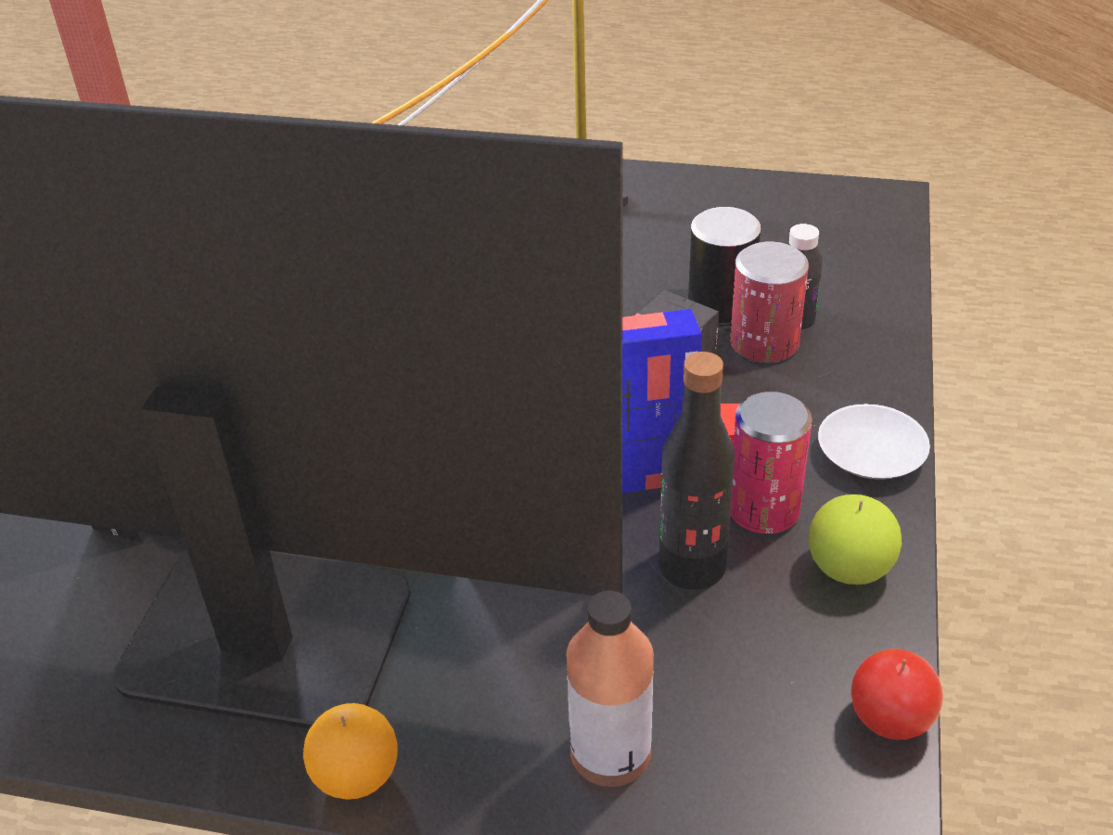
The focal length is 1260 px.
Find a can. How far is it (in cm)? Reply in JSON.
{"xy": [768, 301], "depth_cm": 128.8}
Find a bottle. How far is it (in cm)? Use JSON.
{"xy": [610, 694], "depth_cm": 89.0}
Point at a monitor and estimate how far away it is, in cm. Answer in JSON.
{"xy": [309, 375], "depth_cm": 86.8}
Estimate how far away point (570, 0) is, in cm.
415.8
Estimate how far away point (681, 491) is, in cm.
103.8
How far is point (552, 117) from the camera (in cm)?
356.1
